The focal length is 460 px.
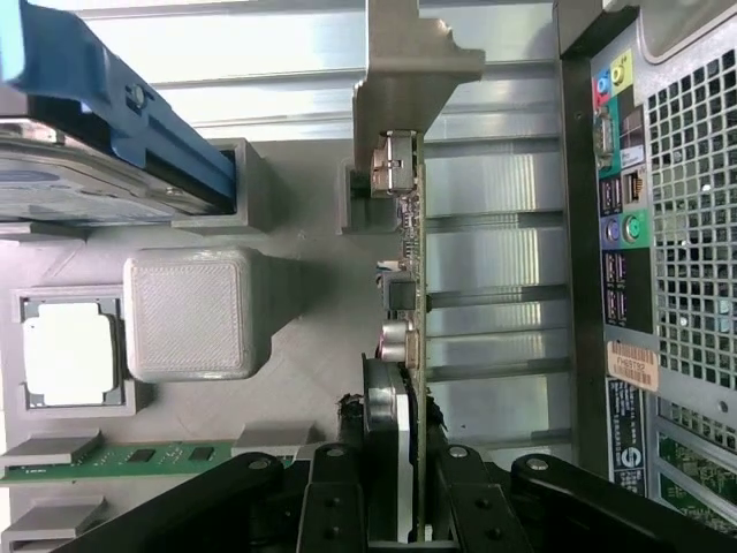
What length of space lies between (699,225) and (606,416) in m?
0.11

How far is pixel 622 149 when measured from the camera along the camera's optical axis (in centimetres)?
20.2

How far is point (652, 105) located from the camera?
0.595 ft

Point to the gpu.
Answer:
(417,249)

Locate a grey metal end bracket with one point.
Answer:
(405, 69)

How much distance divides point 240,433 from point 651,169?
228 millimetres

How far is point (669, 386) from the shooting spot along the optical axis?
0.18 meters

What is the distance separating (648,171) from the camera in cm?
18.5

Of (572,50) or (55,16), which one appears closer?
(55,16)

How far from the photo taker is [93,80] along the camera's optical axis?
8.8cm

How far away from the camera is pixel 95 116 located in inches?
3.72

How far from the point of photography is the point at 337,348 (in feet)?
0.78

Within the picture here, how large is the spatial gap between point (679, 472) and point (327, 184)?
21.7cm

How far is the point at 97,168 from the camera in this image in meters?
0.11

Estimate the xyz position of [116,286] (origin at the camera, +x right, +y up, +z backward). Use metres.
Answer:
(-0.125, -0.002, -0.224)

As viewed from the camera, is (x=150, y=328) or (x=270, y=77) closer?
(x=150, y=328)

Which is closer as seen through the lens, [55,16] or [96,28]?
[55,16]

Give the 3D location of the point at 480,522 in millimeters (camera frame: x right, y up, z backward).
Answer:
(20, -42, -78)

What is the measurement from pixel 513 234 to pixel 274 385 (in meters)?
0.15
